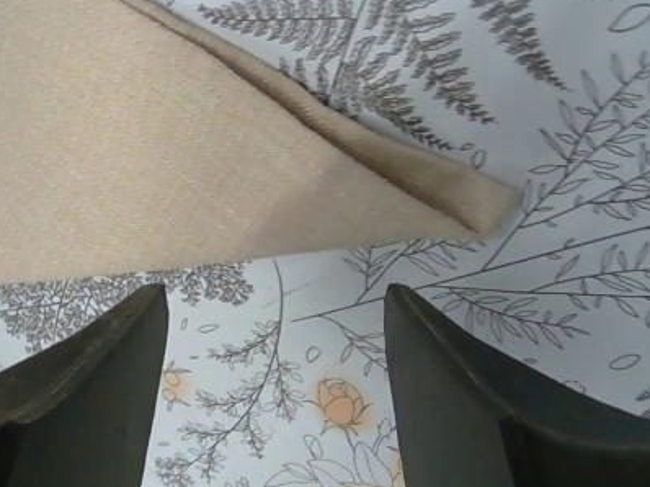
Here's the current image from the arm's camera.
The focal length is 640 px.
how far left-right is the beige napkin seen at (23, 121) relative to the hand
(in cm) Close to 8.6 centimeters left.
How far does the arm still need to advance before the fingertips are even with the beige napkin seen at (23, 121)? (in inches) 3.3 inches in the pointing direction.
